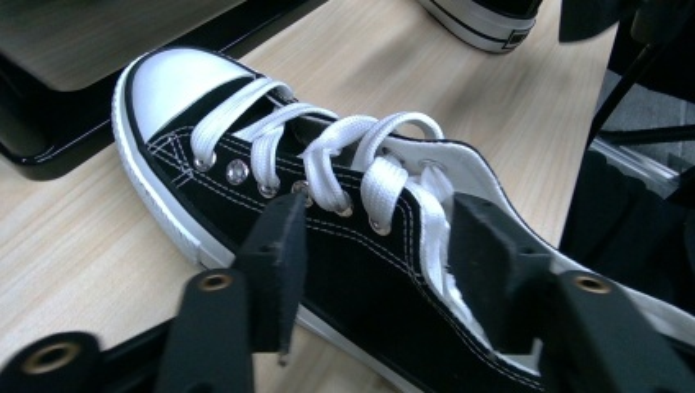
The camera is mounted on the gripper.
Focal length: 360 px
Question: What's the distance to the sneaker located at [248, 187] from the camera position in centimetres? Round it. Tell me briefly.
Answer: About 14 centimeters.

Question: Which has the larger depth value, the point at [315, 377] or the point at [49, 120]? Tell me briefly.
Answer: The farther one is the point at [49, 120].

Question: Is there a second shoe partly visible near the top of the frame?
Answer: Yes, partly in view

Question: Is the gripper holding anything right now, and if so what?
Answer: Nothing clearly gripped; the jaws are open over the shoe

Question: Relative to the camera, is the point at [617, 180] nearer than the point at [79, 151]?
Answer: No

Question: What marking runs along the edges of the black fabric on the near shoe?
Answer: White stitching lines

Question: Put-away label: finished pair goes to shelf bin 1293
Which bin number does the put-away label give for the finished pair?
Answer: The label says bin 1293.

